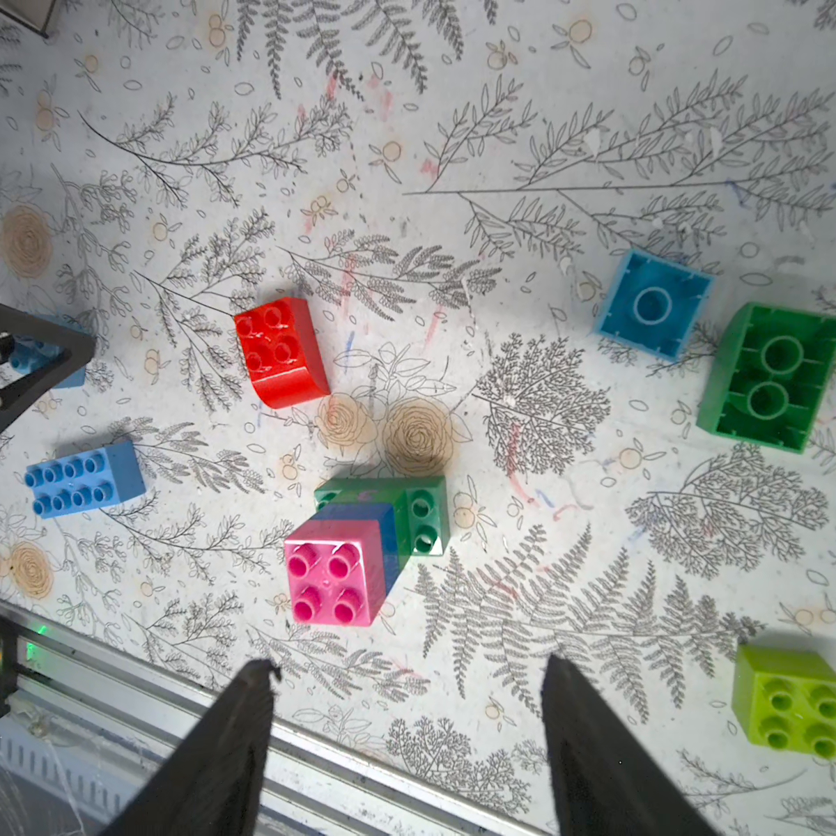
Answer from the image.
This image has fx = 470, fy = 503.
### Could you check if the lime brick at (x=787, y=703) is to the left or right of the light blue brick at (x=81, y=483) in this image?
right

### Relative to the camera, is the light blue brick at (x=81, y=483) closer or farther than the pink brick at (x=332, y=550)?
farther

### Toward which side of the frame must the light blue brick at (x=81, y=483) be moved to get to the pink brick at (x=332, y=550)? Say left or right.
right

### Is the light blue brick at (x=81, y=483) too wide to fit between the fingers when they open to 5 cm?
No.

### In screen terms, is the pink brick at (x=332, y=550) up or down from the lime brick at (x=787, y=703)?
up

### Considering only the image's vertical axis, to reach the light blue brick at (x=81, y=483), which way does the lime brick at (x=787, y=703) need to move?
up

